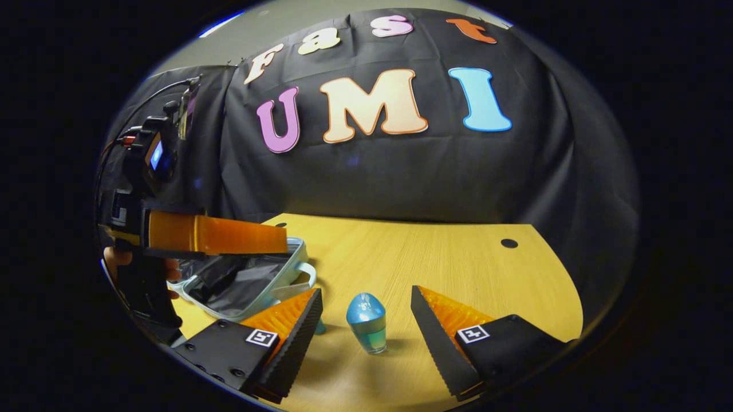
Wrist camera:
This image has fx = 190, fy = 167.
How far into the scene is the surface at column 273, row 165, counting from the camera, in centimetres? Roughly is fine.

74

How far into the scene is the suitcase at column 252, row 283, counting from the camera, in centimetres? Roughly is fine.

36

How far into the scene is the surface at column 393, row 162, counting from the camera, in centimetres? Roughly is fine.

59

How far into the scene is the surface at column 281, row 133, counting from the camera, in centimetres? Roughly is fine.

66

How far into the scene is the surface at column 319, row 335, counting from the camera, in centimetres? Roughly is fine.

24

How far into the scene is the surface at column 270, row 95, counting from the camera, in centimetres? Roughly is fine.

61

